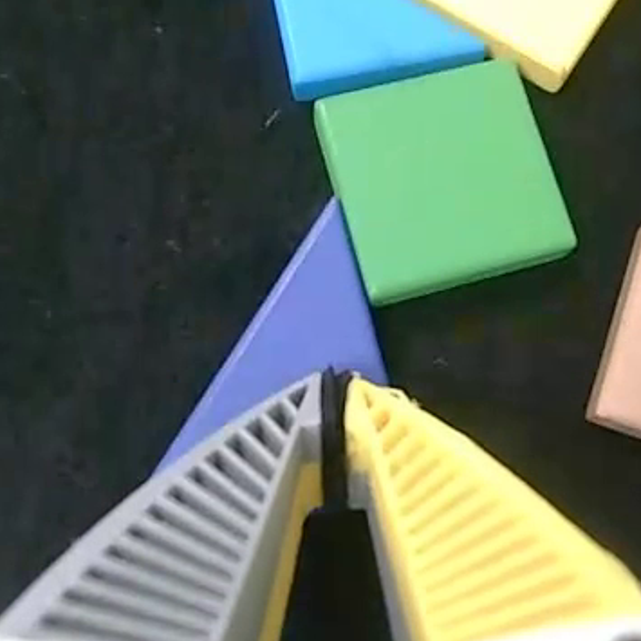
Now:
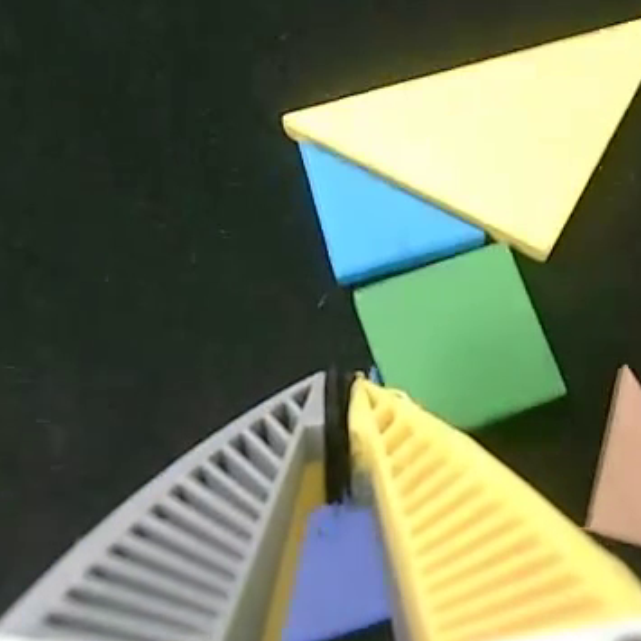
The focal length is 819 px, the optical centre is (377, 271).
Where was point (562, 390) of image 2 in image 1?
[571, 241]
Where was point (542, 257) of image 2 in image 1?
[555, 85]
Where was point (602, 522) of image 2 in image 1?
[613, 407]
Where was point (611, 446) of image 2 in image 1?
[627, 315]
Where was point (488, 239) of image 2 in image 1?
[490, 53]
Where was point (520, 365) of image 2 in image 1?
[522, 209]
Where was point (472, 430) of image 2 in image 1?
[454, 286]
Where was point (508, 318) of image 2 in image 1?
[510, 150]
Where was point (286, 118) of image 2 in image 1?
out of view
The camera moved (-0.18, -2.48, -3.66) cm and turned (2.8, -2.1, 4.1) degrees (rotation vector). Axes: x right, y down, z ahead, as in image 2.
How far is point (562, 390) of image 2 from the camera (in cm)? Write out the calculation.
Same point in image 1: (571, 241)
Lens distortion: small
With the camera's turn undone = (571, 241) rotated by (-2.8, 2.1, -4.1) degrees = (602, 266)
Shift in y = 266 - 390 = -124 px
Pixels from centre = 266 - 271 = -5 px
Depth = (focal length × move down - pixels from centre × move ahead) / shift = (819 × (-2.48) - (-5) × (-3.66)) / (-124) = (-2031.12 - 18.3) / (-124) = -2049.42 / (-124) = 16.5 cm
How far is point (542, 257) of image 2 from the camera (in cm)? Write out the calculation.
Same point in image 1: (555, 85)
Lens distortion: small
With the camera's turn undone = (555, 85) rotated by (-2.8, 2.1, -4.1) degrees = (572, 112)
Shift in y = 112 - 257 = -145 px
Pixels from centre = 112 - 271 = -159 px
Depth = (focal length × move down - pixels from centre × move ahead) / shift = (819 × (-2.48) - (-159) × (-3.66)) / (-145) = (-2031.12 - 581.94) / (-145) = -2613.06 / (-145) = 18.0 cm
